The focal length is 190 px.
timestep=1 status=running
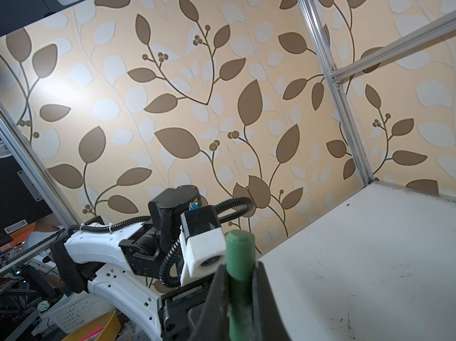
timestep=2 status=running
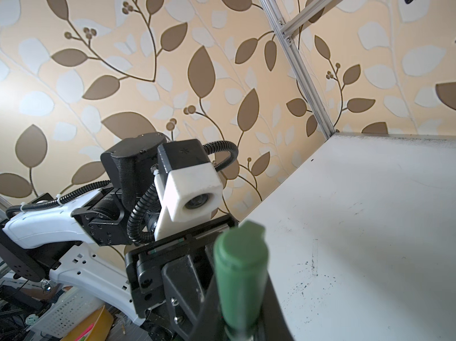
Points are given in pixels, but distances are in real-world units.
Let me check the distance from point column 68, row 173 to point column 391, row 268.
About 84.3 centimeters, straight-line.

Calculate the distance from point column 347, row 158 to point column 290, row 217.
That's roughly 26.5 centimeters.

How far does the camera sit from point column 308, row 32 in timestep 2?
The depth is 61.0 centimeters.

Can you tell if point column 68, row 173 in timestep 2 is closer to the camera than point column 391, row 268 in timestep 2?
no

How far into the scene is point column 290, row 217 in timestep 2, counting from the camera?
About 57.4 centimeters from the camera.

